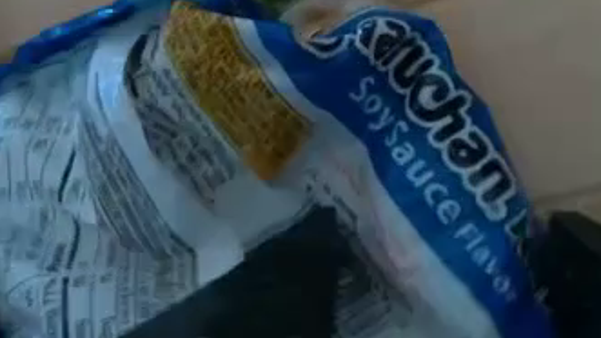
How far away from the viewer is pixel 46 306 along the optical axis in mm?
117

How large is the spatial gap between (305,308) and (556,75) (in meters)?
0.065

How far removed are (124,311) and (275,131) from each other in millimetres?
41

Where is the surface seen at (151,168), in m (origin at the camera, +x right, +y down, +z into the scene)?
(-0.025, 0.000, 0.105)

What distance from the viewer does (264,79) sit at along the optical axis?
9.8cm

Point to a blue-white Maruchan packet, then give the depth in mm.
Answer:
[353,222], 97 mm

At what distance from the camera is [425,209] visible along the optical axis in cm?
9.4

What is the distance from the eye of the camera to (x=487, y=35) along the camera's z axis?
0.111 m

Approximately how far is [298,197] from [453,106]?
0.031 m

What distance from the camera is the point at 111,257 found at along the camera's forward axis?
4.43 inches

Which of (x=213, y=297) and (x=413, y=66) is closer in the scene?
(x=213, y=297)

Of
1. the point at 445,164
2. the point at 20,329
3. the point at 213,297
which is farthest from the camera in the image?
the point at 20,329

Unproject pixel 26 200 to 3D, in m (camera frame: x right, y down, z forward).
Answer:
(-0.052, 0.006, 0.123)

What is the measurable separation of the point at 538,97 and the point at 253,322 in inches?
2.84

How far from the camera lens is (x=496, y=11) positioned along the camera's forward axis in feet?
0.360

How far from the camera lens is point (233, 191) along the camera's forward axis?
0.105 metres

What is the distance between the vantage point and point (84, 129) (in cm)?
11.1

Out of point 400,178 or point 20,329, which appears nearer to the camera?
point 400,178
